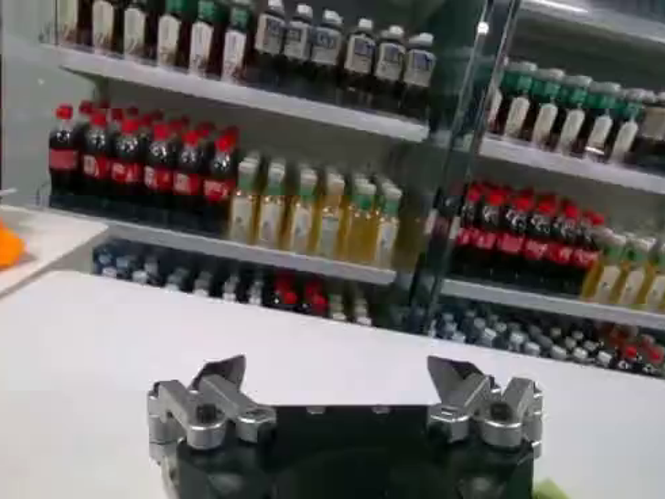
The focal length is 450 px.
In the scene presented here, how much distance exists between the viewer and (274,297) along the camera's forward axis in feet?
3.809

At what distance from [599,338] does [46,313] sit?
4.832 feet

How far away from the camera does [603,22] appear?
3.477ft

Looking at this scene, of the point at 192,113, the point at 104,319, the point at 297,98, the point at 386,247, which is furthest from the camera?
the point at 192,113

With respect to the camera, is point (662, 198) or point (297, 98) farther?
point (662, 198)

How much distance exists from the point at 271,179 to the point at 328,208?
0.501 feet

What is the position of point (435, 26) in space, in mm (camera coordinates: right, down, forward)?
(257, -559, 1136)

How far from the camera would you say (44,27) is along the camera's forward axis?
1033mm

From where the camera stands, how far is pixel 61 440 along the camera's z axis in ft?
1.033

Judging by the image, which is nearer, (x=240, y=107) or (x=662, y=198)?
(x=240, y=107)

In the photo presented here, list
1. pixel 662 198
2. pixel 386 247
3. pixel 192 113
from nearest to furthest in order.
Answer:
pixel 386 247
pixel 192 113
pixel 662 198

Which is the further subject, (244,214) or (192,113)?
(192,113)

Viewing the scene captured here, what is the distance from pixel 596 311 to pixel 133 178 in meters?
1.219

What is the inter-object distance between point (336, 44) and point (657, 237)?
1053mm

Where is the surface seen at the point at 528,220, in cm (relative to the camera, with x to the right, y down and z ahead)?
(50.6, -7.5, 117.6)

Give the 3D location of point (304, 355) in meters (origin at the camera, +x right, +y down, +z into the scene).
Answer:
(-0.033, 0.122, 0.510)

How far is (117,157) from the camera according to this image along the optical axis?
100.3 cm

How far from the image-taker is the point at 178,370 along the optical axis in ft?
1.403

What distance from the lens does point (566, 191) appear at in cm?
145.6

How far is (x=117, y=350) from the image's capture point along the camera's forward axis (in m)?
0.436

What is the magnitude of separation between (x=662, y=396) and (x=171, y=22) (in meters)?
1.120

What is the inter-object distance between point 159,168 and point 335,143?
0.530 metres

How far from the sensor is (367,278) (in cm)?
110.8
